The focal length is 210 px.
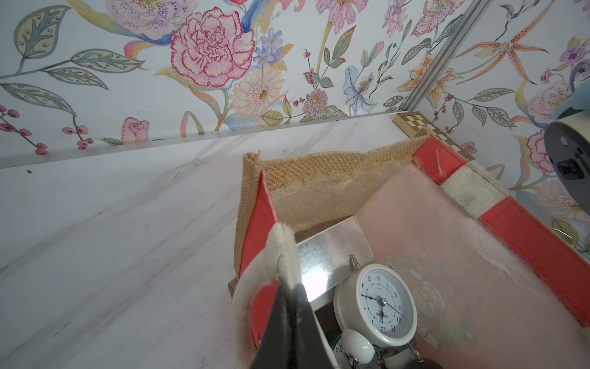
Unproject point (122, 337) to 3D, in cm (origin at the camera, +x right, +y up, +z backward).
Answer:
(-19.5, -17.0, -23.6)

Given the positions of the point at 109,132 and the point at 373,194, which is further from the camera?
the point at 109,132

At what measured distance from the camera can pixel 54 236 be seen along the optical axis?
28.1cm

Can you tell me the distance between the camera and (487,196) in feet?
0.566

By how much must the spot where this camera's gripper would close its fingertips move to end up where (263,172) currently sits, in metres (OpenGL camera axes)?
(-0.017, 0.054, -0.023)

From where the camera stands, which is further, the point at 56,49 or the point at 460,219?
the point at 56,49

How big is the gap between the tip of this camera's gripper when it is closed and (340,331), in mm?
181

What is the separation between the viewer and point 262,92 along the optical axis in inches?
19.70

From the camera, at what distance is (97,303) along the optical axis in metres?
0.249

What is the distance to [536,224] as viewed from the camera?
0.516ft

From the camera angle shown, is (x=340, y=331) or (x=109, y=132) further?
(x=109, y=132)

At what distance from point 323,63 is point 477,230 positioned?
487mm

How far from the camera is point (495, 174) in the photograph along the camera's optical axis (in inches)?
26.45

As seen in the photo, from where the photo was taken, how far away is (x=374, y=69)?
642 mm

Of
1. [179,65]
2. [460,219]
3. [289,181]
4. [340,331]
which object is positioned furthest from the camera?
[179,65]

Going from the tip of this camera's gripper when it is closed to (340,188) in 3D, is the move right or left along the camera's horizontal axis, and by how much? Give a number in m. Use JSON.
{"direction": "right", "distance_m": 0.044}

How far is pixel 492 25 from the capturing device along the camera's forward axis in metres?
0.613

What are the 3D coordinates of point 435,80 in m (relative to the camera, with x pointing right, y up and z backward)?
(0.530, 0.345, -0.763)

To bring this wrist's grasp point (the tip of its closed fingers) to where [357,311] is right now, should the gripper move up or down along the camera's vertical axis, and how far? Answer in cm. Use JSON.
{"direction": "down", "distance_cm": 7.4}

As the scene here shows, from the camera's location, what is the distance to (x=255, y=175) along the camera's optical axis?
11.6cm

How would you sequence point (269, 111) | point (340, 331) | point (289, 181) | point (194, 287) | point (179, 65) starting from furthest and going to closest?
point (269, 111), point (179, 65), point (194, 287), point (340, 331), point (289, 181)

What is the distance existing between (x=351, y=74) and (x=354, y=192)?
0.511 m

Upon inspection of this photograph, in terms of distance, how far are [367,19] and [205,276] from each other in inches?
24.71

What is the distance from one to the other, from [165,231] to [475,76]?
946 mm

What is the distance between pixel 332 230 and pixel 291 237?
0.175 metres

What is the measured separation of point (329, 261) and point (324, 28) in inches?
18.64

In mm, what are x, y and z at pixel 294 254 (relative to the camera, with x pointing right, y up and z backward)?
(1, -32, -94)
